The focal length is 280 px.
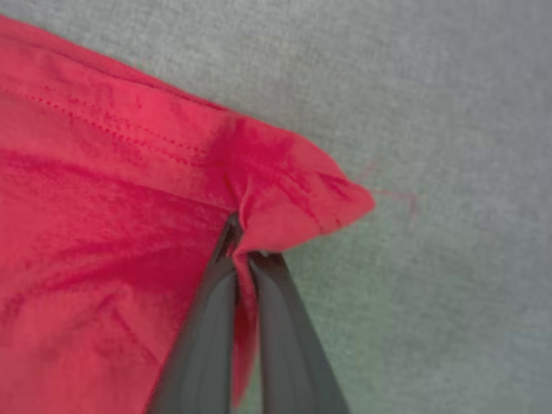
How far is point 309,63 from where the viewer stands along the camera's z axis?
9.3 centimetres

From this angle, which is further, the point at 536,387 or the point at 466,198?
the point at 536,387

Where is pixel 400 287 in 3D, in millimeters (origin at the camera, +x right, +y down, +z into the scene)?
(47, 30, 111)

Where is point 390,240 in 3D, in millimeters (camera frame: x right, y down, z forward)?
(42, 12, 108)

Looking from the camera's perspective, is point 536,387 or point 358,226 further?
point 536,387

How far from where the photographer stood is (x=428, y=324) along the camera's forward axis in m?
0.117

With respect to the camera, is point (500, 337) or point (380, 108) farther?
point (500, 337)

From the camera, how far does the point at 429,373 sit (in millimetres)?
121

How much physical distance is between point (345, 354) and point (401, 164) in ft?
0.243

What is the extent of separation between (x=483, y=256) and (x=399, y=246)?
0.039 metres

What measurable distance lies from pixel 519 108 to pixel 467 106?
0.082 ft

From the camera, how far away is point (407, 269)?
0.364ft

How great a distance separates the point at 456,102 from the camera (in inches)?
4.25

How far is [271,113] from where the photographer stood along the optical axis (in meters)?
0.092

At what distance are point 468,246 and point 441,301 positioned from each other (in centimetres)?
2.4

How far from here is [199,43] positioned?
0.085 meters

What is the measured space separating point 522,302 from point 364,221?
0.281ft

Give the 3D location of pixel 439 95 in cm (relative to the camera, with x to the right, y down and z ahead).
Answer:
(5.9, -4.0, 10.6)

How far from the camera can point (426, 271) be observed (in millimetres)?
113

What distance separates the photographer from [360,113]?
3.91 inches
